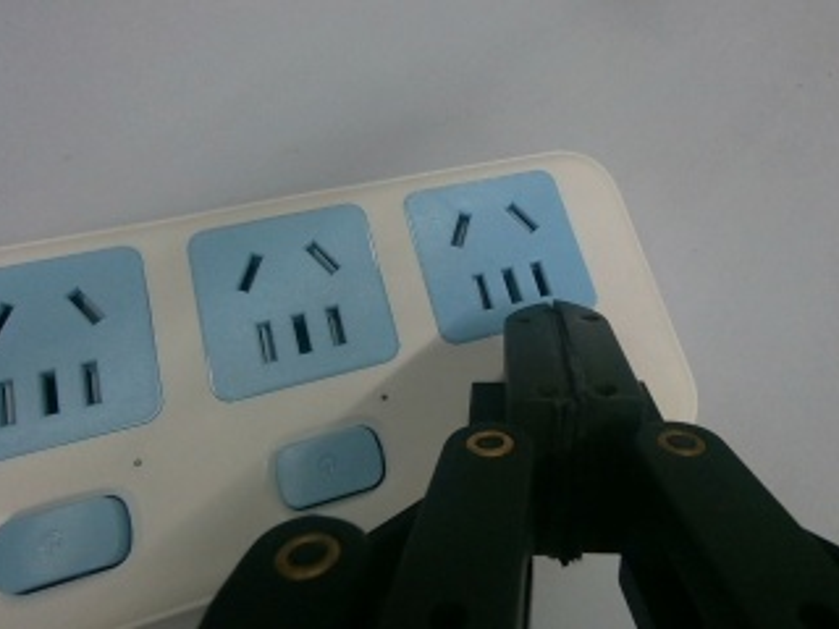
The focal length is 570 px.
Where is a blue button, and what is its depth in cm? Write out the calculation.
Location: (64, 543)
Edges: (49, 509), (70, 577)
Size in the image = sqrt((70 - 49)**2 + (577 - 509)**2) = 71 px
Actual size ~ 1.1 cm
Depth = focal length * actual size / size in the image = 570 * 1.1 / 71 = 8.8 cm
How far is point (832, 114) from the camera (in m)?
0.190
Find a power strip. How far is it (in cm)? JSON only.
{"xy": [213, 365], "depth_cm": 10.2}
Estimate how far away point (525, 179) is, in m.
0.126
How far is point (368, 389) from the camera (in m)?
0.106
